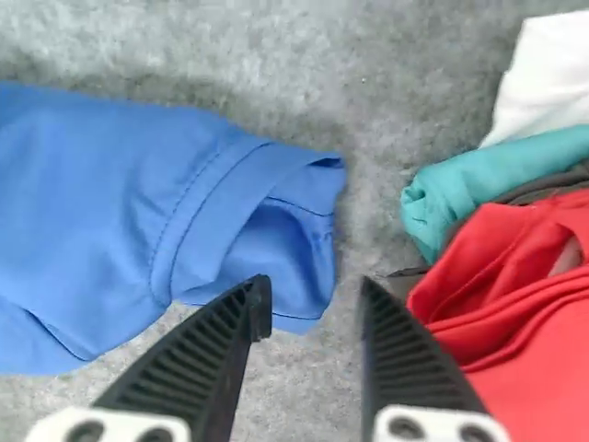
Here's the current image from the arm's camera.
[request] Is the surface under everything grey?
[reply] Yes, it is.
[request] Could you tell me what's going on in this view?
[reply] A gripper with two dark fingers is held over a mottled grey surface. A piece of blue fabric with stitched edges lies on the left, and red, teal, white and darker fabrics are bunched together on the right.
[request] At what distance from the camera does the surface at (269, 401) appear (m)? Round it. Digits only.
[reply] 0.24
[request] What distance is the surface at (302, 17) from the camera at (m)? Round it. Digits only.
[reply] 0.17
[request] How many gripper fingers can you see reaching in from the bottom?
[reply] Two
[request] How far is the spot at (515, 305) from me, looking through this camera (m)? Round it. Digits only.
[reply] 0.13
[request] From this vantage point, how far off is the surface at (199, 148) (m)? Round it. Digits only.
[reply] 0.17
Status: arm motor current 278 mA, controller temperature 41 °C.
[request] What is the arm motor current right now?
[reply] 278 mA
